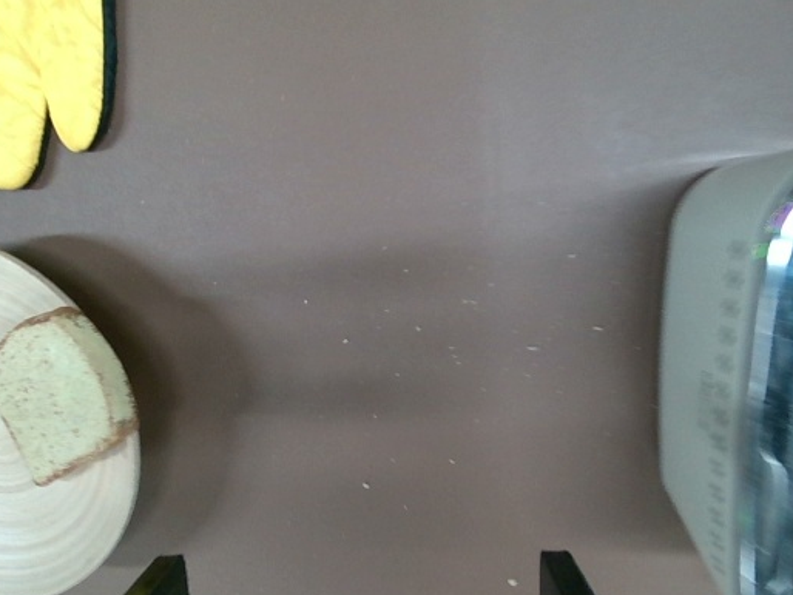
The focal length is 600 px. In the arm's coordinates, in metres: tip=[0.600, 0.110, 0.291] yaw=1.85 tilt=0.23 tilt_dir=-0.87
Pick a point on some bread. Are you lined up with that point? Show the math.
Bread: at (54, 381)
Where the gripper would land: (467, 345)
Gap right in the picture ≈ -0.313 m
Gap up in the picture ≈ -0.028 m
Picture right, in the arm's axes = (cos(yaw), sin(yaw)) = (cos(1.85), sin(1.85)) = (-0.276, 0.961)
Picture up, in the arm's axes = (-sin(yaw), cos(yaw)) = (-0.961, -0.276)
Move = gap right × picture right + gap up × picture up = -0.313 × (-0.276, 0.961) + (-0.028) × (-0.961, -0.276) = (0.113, -0.293) m
New position = tip + move = (0.600, 0.110) + (0.113, -0.293) = (0.713, -0.183) m
Distance to move = √(0.113² + (-0.293)²) = 0.314 m
Lined up (within 0.02 m)? 0.314 ≥ 0.02, so no
